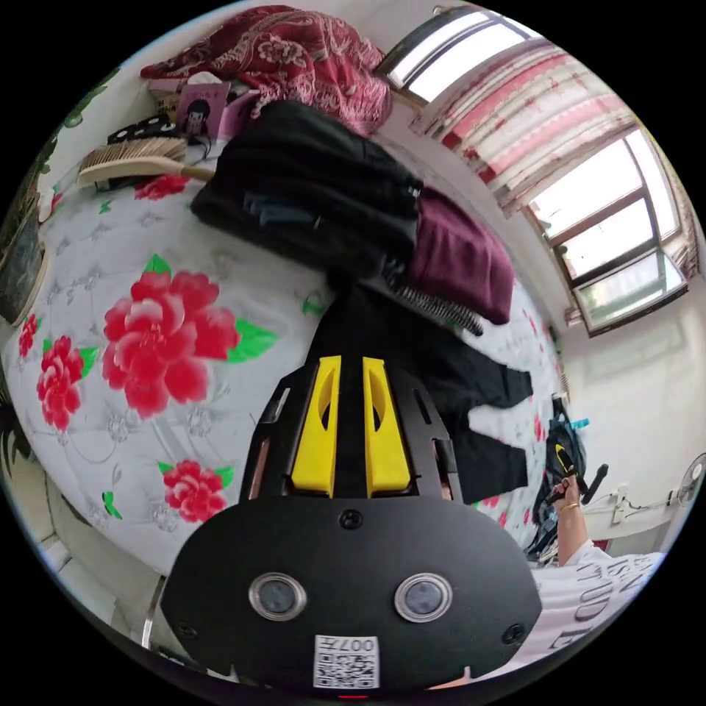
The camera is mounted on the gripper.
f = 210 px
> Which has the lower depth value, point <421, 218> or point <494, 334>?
Point <421, 218>
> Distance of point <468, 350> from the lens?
About 55.1 cm
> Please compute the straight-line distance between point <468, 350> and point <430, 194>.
About 50.3 cm
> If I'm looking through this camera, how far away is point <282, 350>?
About 30.0 cm
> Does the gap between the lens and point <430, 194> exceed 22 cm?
Yes
